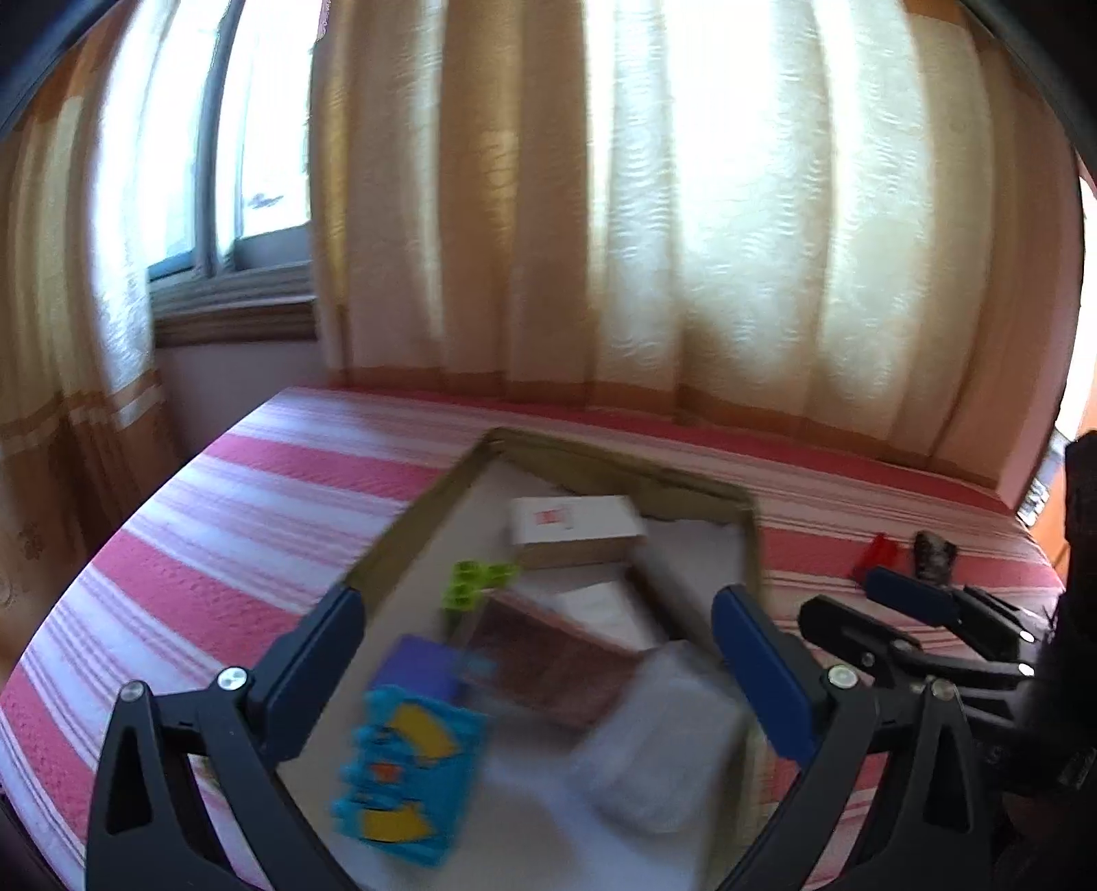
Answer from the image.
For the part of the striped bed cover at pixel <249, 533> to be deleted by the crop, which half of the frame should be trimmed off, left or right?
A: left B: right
A: left
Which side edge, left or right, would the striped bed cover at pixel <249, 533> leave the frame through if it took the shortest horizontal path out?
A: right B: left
B: left
